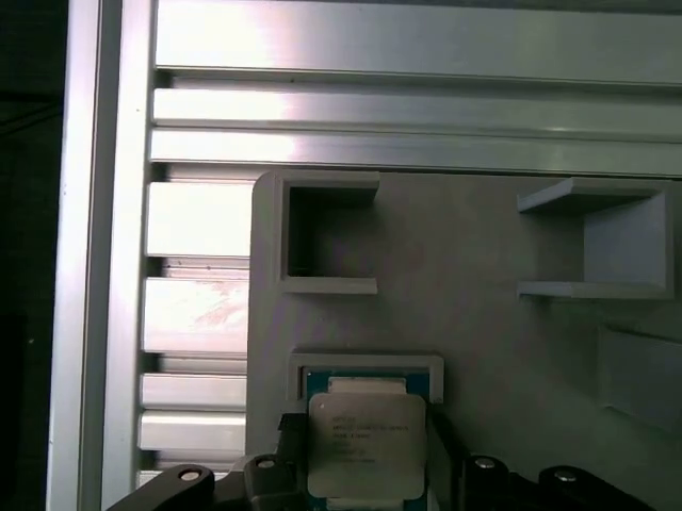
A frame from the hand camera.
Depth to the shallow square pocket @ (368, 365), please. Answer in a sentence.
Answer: The depth of the shallow square pocket @ (368, 365) is 15.7 cm.
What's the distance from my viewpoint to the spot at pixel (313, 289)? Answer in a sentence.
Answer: The range from the camera to the spot at pixel (313, 289) is 13.1 cm.
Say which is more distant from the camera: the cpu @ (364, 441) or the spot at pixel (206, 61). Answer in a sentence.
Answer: When the cpu @ (364, 441) and the spot at pixel (206, 61) are compared by camera distance, the farther is the spot at pixel (206, 61).
